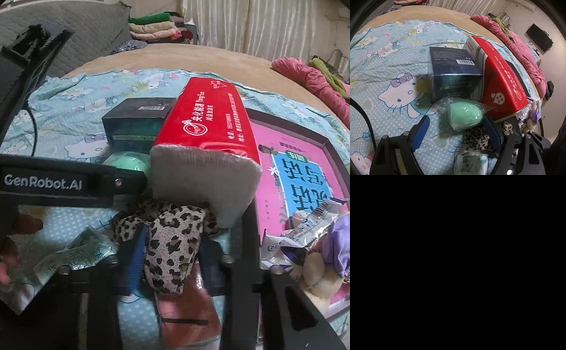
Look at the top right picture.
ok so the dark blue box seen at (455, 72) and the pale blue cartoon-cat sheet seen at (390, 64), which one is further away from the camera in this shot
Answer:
The pale blue cartoon-cat sheet.
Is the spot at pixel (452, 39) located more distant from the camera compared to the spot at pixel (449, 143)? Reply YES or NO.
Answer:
YES.
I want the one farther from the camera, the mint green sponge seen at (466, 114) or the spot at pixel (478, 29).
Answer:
The spot at pixel (478, 29).
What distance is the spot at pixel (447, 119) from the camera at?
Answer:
5.3 inches.
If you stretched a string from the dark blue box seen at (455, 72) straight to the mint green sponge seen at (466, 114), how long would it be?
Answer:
2.2 inches.
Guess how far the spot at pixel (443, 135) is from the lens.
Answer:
4.7 inches.
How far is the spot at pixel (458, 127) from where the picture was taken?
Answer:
4.1 inches.
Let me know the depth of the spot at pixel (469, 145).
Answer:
4.9 inches.
